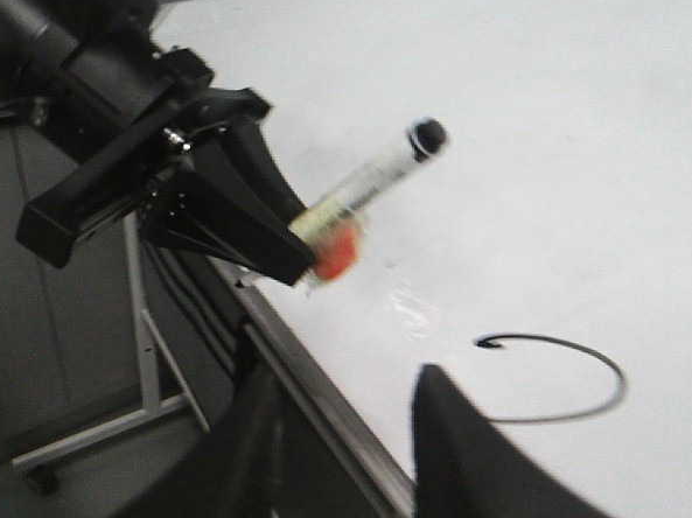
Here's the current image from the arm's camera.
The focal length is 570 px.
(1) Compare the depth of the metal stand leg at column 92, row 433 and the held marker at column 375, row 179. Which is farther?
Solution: the metal stand leg
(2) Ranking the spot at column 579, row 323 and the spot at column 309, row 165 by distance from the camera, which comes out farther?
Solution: the spot at column 309, row 165
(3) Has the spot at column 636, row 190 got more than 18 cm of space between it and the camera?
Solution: yep
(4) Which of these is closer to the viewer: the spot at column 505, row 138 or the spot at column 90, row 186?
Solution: the spot at column 90, row 186
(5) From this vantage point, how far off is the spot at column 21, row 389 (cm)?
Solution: 118.1 cm
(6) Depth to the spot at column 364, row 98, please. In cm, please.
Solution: 52.1 cm
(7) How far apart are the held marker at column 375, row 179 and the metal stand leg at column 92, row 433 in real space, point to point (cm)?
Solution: 129.1 cm
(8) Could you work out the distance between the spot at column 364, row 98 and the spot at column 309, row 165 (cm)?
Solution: 7.9 cm
